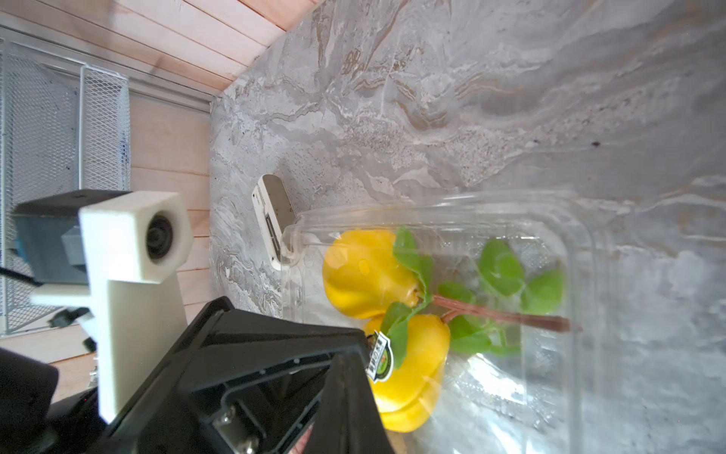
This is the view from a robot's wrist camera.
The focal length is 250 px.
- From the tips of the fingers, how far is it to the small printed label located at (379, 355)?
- Approx. 26 millimeters
